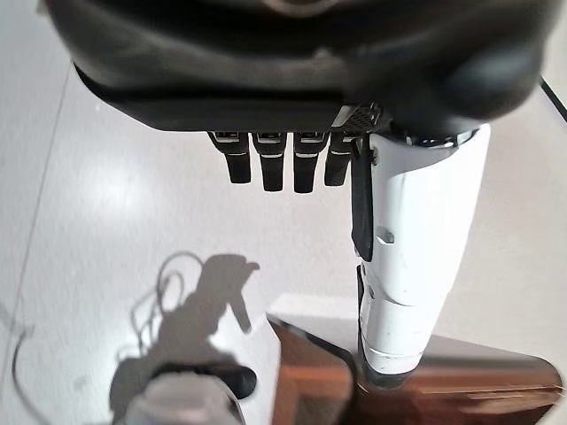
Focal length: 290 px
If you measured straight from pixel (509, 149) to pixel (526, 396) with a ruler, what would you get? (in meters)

1.002

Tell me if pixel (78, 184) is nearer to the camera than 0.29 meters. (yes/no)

No.

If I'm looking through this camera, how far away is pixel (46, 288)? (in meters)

0.510

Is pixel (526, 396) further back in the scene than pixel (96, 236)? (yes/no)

No.

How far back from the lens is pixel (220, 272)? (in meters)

0.605

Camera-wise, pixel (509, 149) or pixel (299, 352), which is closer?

pixel (299, 352)

